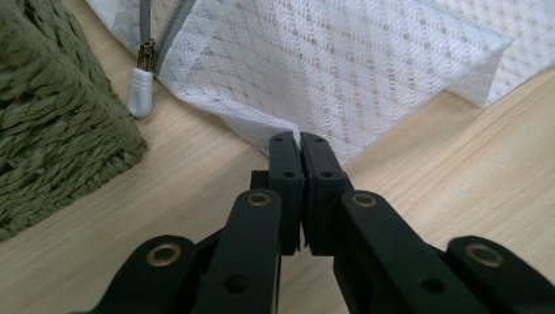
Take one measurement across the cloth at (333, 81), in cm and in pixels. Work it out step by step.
Real size ≈ 16.8 cm
Endpoints: (160, 81), (524, 81)
Apparent size = 524 - 160 = 364 px
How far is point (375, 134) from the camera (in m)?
0.119
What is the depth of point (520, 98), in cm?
13.2
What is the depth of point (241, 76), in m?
0.117
